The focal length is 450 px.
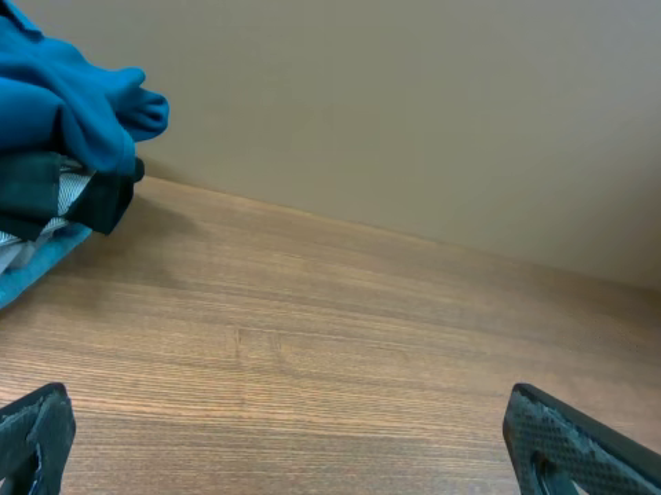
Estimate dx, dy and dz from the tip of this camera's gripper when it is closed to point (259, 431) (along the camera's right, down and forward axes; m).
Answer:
(-0.039, 0.091, 0.204)

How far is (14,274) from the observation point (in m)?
0.297

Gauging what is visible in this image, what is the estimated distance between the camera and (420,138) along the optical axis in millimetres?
636

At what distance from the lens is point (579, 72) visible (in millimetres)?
639

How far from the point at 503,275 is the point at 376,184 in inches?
9.77

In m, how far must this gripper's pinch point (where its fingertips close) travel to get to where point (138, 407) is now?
0.226

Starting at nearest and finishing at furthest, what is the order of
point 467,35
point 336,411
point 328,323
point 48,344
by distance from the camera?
point 48,344, point 336,411, point 328,323, point 467,35

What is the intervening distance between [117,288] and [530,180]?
0.621 meters

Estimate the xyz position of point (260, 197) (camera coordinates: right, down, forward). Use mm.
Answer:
(-99, -71, 626)

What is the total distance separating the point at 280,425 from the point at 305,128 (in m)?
0.396

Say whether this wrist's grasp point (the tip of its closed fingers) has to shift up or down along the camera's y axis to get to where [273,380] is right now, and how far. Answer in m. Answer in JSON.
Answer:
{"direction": "down", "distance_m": 0.069}

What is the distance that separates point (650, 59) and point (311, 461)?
2.312 feet

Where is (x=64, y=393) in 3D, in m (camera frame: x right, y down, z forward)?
(-0.055, 0.030, 0.087)

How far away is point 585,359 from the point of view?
0.570m

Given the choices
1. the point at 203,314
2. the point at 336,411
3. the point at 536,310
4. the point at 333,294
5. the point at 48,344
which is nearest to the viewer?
the point at 48,344

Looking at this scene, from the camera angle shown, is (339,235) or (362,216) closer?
(339,235)

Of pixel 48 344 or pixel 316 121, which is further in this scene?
pixel 316 121

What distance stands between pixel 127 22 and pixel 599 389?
0.664 meters

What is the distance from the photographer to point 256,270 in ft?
1.538

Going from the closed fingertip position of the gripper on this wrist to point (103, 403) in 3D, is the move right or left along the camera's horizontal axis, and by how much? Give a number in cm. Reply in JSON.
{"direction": "left", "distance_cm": 13.4}

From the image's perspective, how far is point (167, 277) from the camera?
403 mm

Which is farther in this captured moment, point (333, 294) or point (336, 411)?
point (333, 294)

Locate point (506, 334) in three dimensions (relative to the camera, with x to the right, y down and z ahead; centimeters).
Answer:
(20.8, 10.4, 55.0)

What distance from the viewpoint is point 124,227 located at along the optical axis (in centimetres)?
44.4

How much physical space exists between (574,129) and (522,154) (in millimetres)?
82

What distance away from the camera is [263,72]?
537mm

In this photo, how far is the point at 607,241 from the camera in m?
0.832
